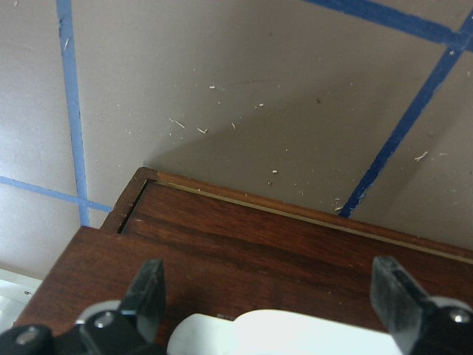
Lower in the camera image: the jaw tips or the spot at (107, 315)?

The spot at (107, 315) is lower in the camera image.

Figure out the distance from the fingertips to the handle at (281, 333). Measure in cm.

The handle at (281, 333) is located 5.9 centimeters from the end effector's fingertips.

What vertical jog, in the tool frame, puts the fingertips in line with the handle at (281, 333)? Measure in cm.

In gripper coordinates, the vertical correction needed to align with the handle at (281, 333) is 5.4 centimeters down.

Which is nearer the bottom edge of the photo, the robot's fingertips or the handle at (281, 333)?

The handle at (281, 333) is closer to the bottom edge than the robot's fingertips.

